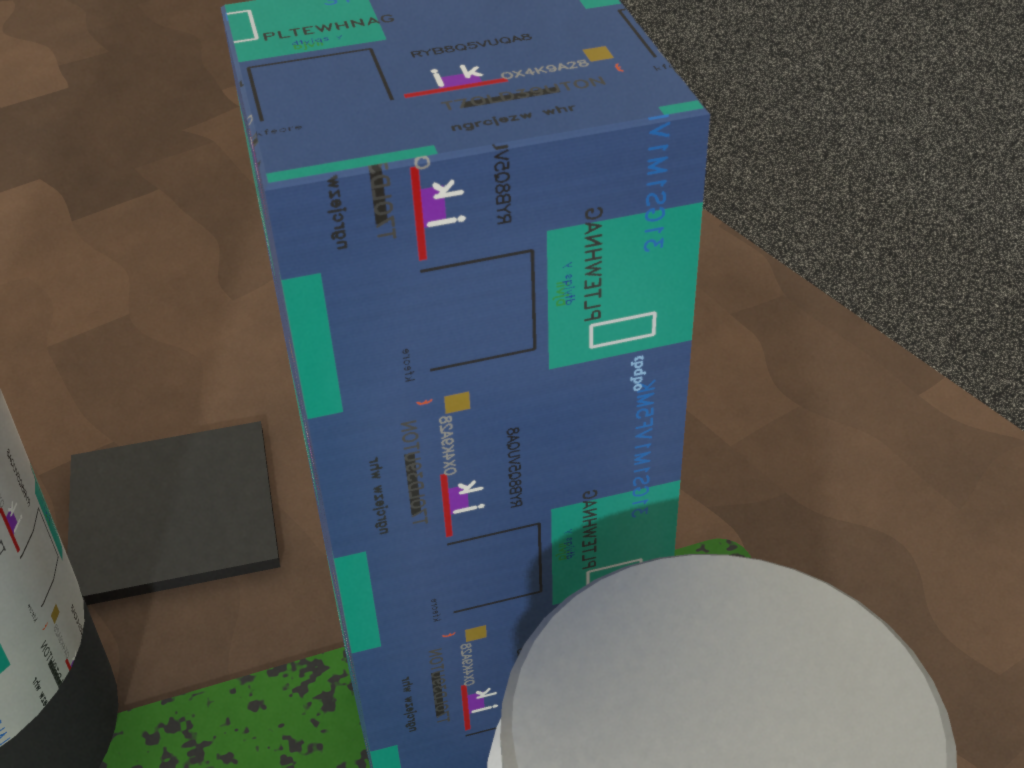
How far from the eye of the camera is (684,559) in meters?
0.236

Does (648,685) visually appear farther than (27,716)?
No

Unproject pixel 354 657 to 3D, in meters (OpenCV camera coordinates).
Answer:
(-0.033, 0.058, 0.270)

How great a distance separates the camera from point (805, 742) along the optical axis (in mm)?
206

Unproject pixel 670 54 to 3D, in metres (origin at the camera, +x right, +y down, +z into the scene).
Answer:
(0.286, -0.595, 2.295)

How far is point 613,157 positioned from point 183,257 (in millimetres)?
378

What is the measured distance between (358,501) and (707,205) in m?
1.745

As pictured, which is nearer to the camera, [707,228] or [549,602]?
[549,602]

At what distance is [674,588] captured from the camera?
231mm

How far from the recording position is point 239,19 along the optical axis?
235 millimetres

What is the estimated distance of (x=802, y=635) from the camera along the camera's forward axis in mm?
222

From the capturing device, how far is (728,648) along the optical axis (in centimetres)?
22.0

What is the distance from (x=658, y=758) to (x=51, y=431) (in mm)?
330

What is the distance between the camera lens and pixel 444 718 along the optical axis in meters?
0.293

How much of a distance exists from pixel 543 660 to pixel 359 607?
5.5 cm

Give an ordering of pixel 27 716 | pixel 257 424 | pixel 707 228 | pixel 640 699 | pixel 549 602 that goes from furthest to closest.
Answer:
pixel 707 228
pixel 257 424
pixel 27 716
pixel 549 602
pixel 640 699

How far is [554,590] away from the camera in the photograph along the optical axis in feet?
0.898
